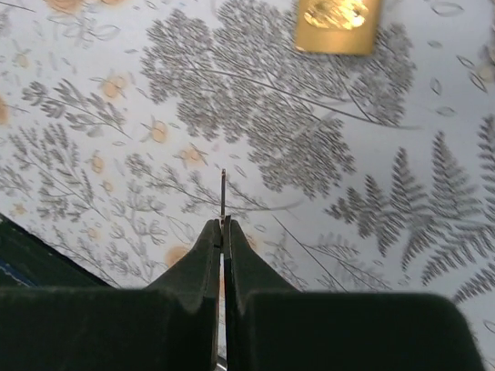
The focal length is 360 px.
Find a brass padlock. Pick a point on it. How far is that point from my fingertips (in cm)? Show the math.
Where the fingertips would meet: at (223, 227), depth ≈ 14.9 cm
Brass padlock: at (338, 9), depth ≈ 15.8 cm
Ahead = object depth - fingertip depth = 15.8 - 14.9 = 0.9 cm
Right of the fingertips ≈ 5.1 cm
Down from the fingertips ≈ -9.6 cm
Straight-line distance = sqrt(ahead^2 + right^2 + down^2) = sqrt(0.9^2 + 5.1^2 + (-9.6)^2) = 10.9 cm
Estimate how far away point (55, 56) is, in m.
0.258
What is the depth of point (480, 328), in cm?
18.6
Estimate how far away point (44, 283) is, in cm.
37.4
